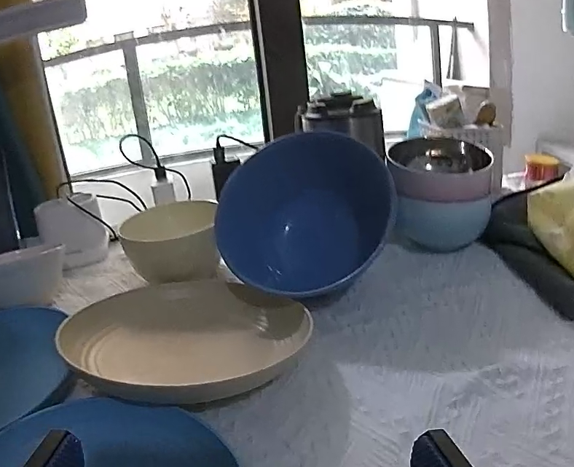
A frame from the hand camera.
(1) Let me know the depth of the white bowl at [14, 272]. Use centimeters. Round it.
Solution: 37
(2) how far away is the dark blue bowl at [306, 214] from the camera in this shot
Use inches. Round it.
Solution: 18
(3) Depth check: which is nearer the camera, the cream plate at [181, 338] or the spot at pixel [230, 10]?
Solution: cream plate at [181, 338]
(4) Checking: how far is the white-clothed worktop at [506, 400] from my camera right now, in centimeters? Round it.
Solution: 26
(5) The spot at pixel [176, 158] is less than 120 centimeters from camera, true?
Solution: No.
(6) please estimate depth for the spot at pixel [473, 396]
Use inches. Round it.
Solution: 11
